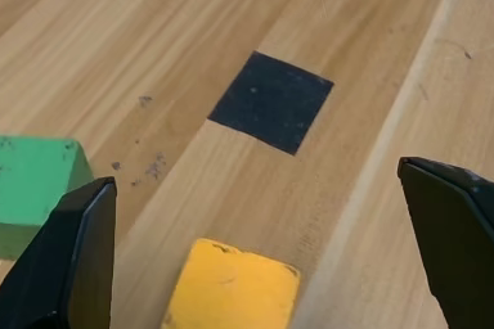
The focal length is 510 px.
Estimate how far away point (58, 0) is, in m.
0.318
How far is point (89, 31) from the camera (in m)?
0.302
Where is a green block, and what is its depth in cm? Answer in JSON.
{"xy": [23, 190], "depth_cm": 19.6}
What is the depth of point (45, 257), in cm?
8.7
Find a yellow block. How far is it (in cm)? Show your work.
Location: (229, 303)
Endpoints: (172, 291), (286, 326)
Apparent span = sqrt((286 - 172)^2 + (326 - 291)^2) = 119 px
True span ≈ 3.9 cm
Distance = focal length * true span / apparent span = 510 * 3.9 / 119 = 16.7 cm
